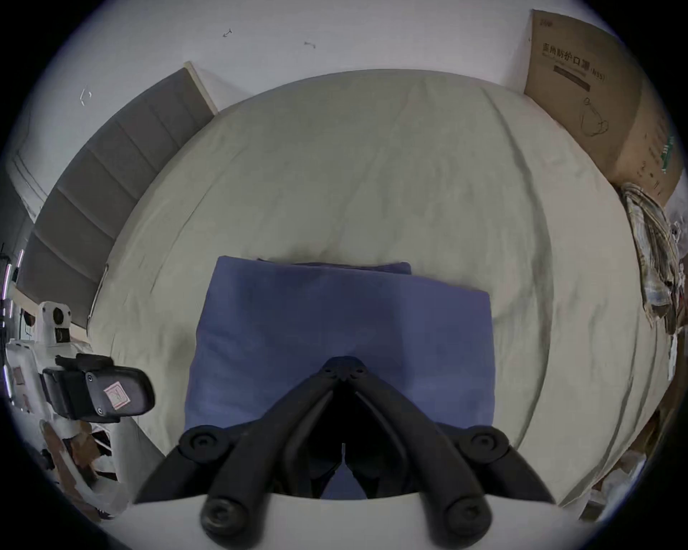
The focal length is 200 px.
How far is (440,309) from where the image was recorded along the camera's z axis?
0.137 meters

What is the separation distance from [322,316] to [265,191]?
191mm

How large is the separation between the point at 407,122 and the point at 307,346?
356 mm

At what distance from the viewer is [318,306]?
5.86 inches

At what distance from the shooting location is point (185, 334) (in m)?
0.178

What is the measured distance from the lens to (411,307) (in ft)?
0.458

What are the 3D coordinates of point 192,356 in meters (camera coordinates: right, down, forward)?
(-0.159, 0.085, 0.165)

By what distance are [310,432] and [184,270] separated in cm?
26.1

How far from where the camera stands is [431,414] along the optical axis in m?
0.112

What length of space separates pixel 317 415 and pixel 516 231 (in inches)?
9.08

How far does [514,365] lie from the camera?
4.46 inches

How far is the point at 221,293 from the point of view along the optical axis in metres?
0.159

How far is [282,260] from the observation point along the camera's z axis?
18.9 cm

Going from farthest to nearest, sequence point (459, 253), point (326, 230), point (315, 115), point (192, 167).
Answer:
1. point (192, 167)
2. point (315, 115)
3. point (326, 230)
4. point (459, 253)

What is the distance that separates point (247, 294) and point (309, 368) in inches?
3.09

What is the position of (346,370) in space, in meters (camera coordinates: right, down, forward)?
(0.001, 0.046, 0.093)

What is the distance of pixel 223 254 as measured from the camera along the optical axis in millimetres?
210

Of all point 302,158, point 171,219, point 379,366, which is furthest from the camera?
point 171,219

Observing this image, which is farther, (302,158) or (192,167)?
(192,167)

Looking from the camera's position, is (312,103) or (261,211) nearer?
(261,211)

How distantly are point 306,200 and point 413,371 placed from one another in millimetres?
198

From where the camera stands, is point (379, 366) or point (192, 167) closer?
point (379, 366)

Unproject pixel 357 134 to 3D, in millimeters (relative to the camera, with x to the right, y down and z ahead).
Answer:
(20, -217, 265)
